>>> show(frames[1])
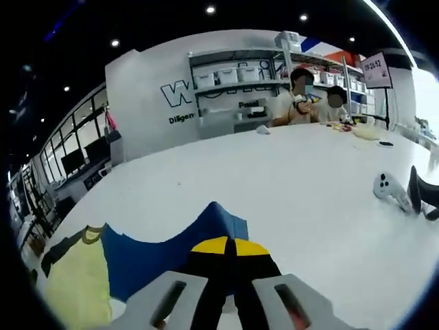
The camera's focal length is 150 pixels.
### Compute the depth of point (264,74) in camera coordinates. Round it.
2.3 m

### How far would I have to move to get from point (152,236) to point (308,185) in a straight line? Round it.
0.4 m

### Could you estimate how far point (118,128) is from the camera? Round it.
2.1 m

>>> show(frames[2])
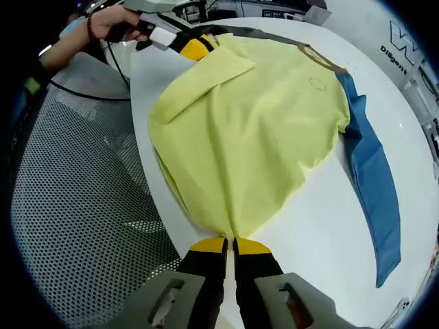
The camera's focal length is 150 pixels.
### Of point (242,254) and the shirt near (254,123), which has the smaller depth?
Point (242,254)

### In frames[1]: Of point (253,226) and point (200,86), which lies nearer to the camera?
Point (253,226)

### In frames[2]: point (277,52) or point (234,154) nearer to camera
Point (234,154)

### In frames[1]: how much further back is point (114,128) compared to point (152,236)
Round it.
1.7 m

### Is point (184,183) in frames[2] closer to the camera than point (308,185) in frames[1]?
Yes

